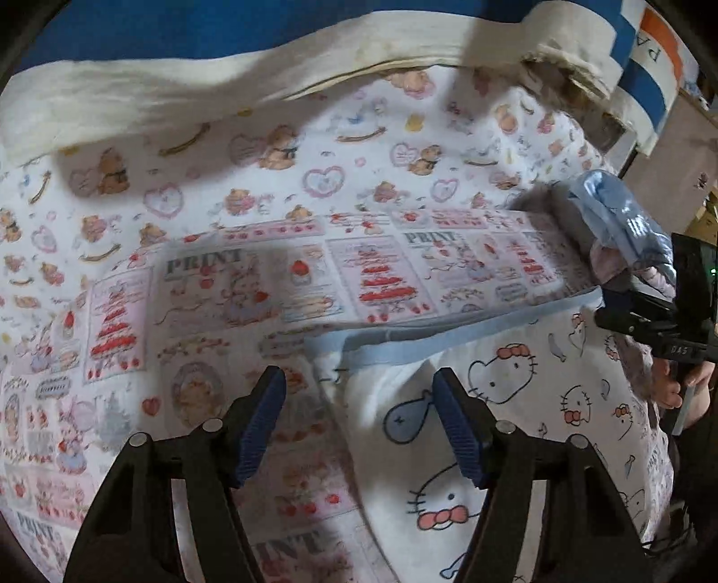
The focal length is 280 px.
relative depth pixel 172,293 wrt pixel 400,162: -8 cm.
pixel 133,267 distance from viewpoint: 14 cm.
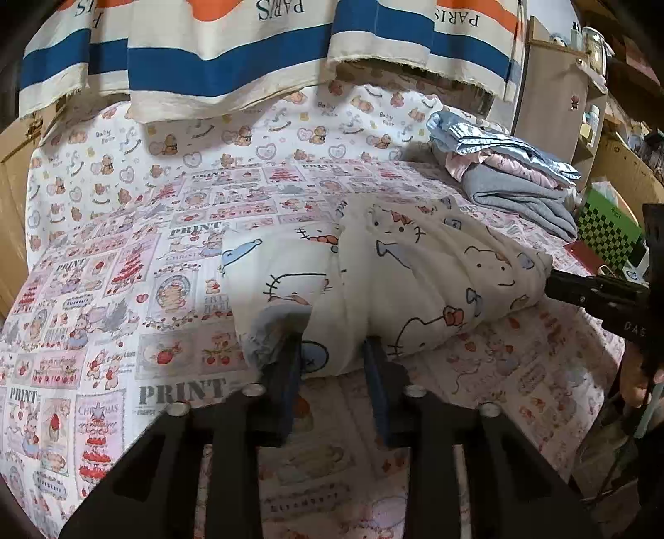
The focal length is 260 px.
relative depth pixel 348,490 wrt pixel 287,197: -19 cm.
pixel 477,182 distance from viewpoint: 33 cm.
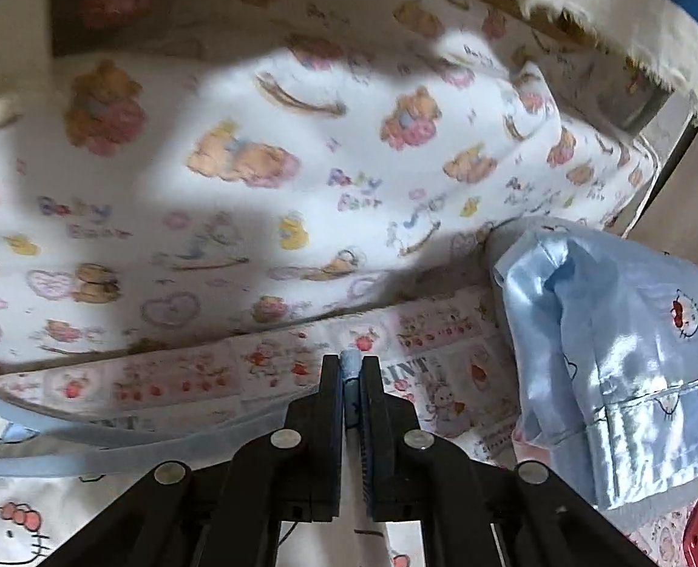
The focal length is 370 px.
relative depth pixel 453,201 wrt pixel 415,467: 14 cm.
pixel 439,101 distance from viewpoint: 15 cm.
